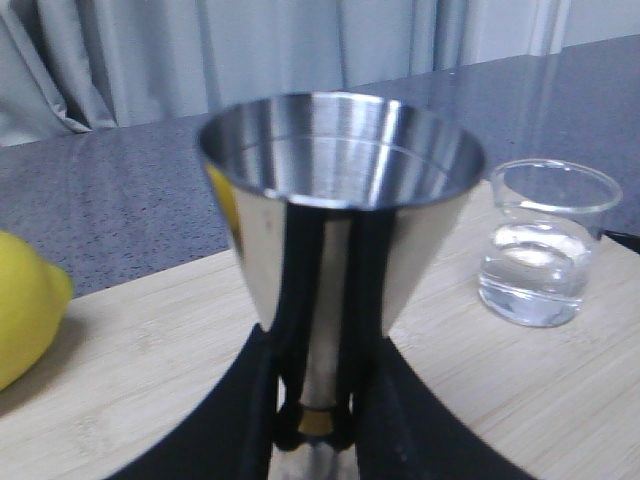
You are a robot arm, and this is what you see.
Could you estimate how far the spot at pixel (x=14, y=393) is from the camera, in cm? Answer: 19 cm
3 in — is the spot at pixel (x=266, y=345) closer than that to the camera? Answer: nope
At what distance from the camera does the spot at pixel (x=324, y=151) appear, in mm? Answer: 103 mm
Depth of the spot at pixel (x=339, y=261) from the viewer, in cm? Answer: 7 cm
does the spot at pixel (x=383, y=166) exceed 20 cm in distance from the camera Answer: nope
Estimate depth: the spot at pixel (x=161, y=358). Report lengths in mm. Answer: 208 mm
